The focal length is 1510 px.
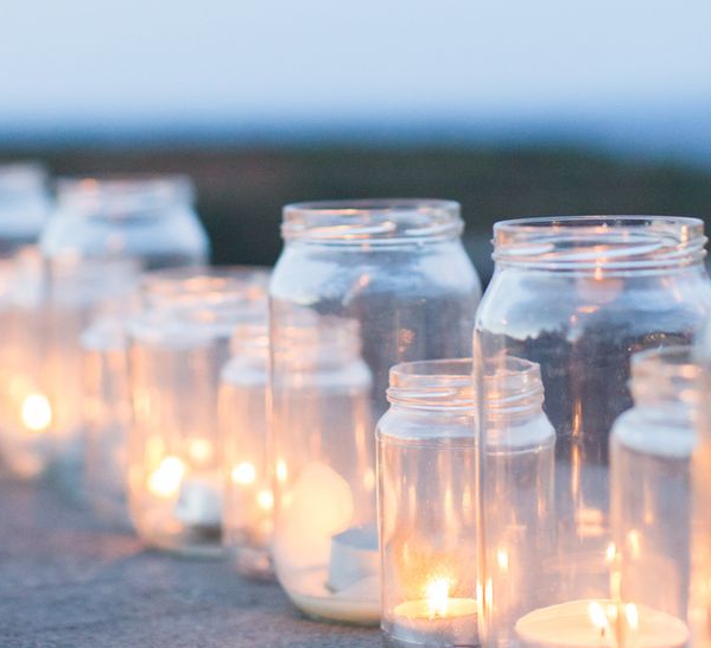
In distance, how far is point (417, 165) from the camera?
920 cm

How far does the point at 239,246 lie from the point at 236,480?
12.6ft

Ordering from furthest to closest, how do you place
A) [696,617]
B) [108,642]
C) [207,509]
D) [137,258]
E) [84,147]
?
[84,147], [137,258], [207,509], [108,642], [696,617]

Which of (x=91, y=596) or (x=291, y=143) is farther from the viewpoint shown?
(x=291, y=143)

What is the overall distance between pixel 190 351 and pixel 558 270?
1.19 m

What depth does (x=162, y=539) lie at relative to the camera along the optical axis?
9.00ft

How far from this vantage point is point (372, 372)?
7.53 feet

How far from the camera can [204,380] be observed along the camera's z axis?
112 inches

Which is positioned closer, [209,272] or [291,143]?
[209,272]

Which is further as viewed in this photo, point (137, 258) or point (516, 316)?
point (137, 258)

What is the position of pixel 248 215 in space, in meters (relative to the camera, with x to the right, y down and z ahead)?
(-0.45, -0.46, 6.41)

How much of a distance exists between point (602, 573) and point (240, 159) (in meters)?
8.03

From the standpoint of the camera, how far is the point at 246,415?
2.57m

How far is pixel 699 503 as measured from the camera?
148 cm

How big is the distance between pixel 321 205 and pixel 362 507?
0.47 meters

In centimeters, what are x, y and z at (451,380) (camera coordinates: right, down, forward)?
(13, 7, 201)

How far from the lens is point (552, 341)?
181 centimetres

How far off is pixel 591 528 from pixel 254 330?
0.90 metres

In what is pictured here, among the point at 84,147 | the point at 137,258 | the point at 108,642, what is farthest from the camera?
the point at 84,147

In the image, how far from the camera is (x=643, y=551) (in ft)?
5.45

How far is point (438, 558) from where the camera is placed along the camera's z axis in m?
2.01

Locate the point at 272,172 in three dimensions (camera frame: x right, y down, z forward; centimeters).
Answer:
(-50, -91, 915)

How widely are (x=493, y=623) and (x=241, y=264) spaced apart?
179 inches
